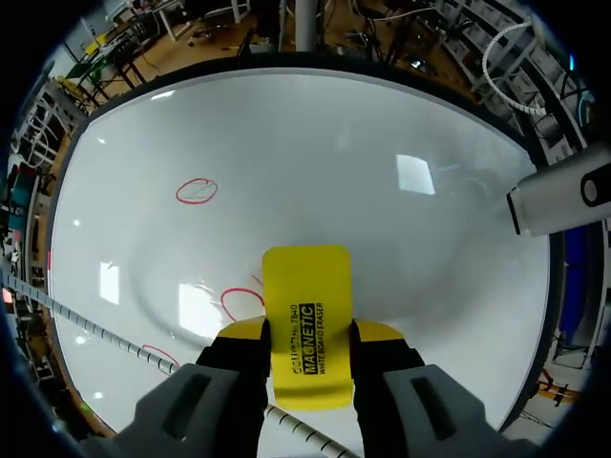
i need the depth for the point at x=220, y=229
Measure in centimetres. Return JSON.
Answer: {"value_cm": 14}
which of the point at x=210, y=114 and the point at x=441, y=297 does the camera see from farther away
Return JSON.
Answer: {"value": "point at x=210, y=114"}
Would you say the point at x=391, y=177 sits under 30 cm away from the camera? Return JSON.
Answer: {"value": true}
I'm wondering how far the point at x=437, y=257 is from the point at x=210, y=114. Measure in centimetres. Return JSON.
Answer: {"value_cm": 24}
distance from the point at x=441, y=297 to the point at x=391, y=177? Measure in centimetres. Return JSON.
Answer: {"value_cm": 11}
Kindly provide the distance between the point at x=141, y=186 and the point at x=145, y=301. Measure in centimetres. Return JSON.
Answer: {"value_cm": 11}
